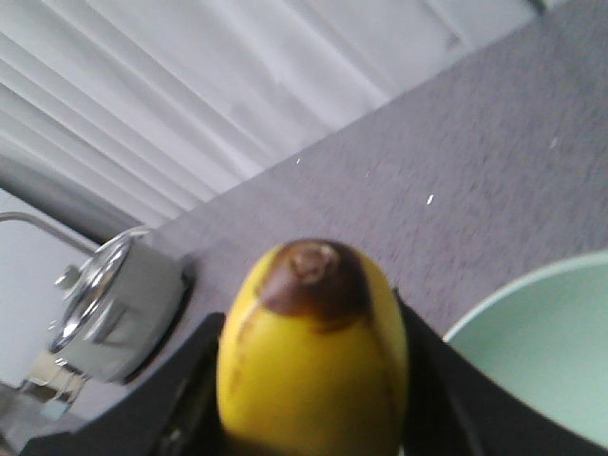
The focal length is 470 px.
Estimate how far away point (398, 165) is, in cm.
58.3
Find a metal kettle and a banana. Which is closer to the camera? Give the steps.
Metal kettle: pixel (105, 314), depth ≈ 76.4 cm
Banana: pixel (313, 352), depth ≈ 7.2 cm
Depths: 7.2 < 76.4
Closer: banana
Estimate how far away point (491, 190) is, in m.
0.43
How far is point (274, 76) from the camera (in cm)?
73.9
